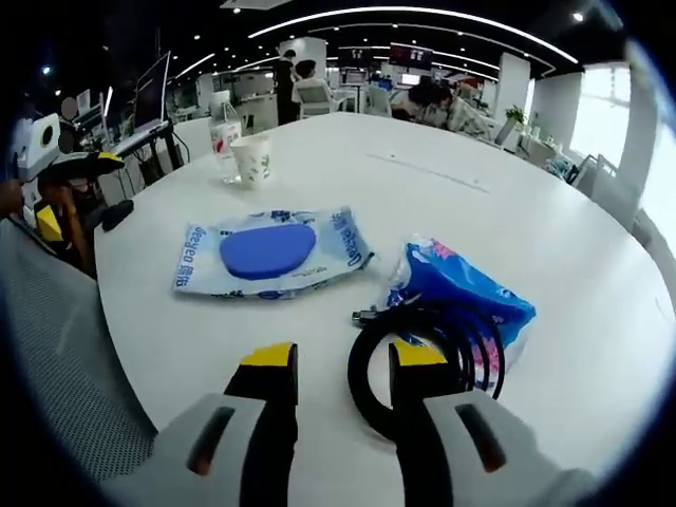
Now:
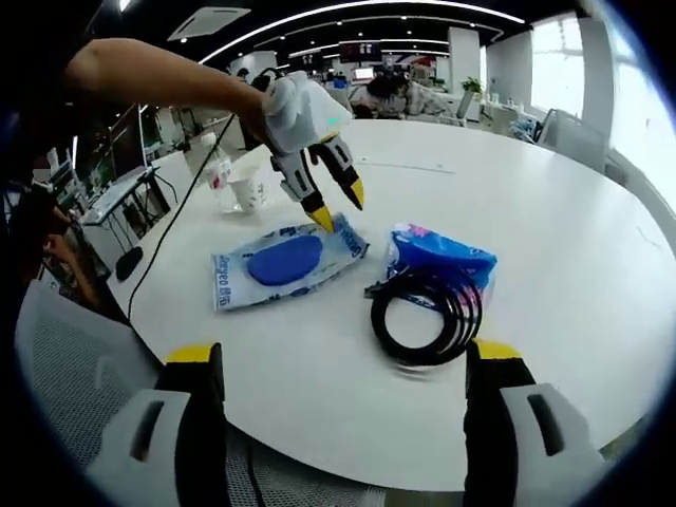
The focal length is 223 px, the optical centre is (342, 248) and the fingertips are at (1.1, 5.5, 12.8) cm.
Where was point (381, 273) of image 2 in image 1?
[382, 295]
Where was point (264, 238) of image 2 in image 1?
[251, 217]
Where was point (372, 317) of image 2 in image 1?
[351, 355]
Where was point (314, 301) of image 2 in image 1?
[286, 311]
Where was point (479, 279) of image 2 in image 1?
[505, 332]
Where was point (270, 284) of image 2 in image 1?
[239, 275]
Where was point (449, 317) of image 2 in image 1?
[457, 378]
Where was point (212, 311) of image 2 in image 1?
[170, 291]
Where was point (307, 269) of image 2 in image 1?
[287, 268]
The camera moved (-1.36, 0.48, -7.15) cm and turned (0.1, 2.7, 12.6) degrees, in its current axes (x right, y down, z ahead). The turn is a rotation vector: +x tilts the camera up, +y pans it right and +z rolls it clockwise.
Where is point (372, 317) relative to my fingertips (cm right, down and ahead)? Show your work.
In image 1: (351, 355)
Lens distortion: too large to triangulate
Depth: about 21.3 cm
Right of the camera: about 3.0 cm
Down from the camera: about 6.8 cm
Offset = (right, down, depth) - fingertips = (3.0, 6.8, 21.3) - (1.1, 5.5, 12.8) = (1.9, 1.3, 8.5) cm
Between the fingers? no
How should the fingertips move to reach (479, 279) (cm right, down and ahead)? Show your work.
In image 1: (505, 332)
Lens distortion: too large to triangulate
Depth: about 21.9 cm
Right of the camera: about 15.6 cm
Down from the camera: about 3.5 cm
Offset = (right, down, depth) - fingertips = (15.6, 3.5, 21.9) - (1.1, 5.5, 12.8) = (14.5, -2.0, 9.1) cm
Between the fingers? no
